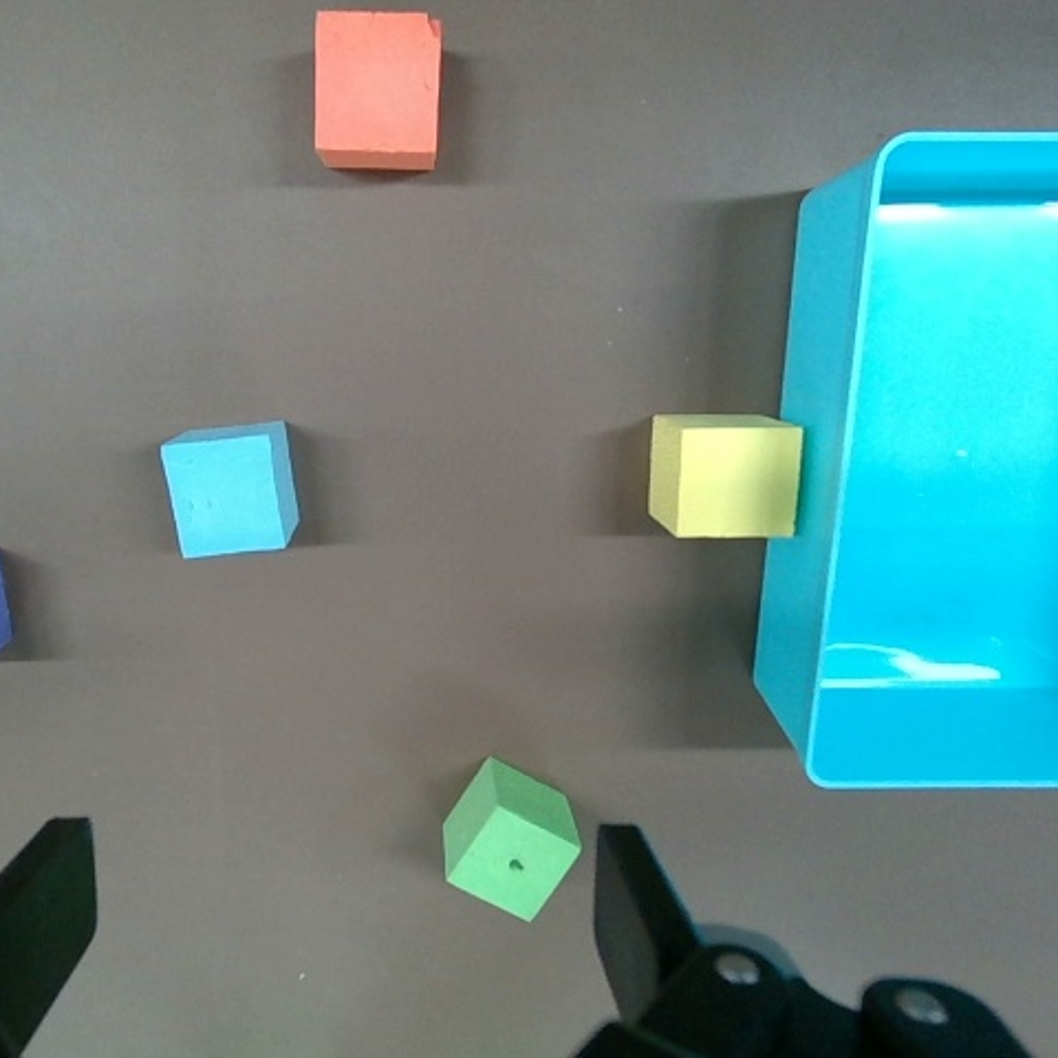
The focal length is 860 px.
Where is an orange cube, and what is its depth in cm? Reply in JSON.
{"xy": [375, 56], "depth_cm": 40.1}
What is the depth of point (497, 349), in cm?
49.4
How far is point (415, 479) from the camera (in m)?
0.514
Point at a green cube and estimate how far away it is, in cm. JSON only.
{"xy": [508, 836], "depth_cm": 50.7}
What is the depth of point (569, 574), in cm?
52.8
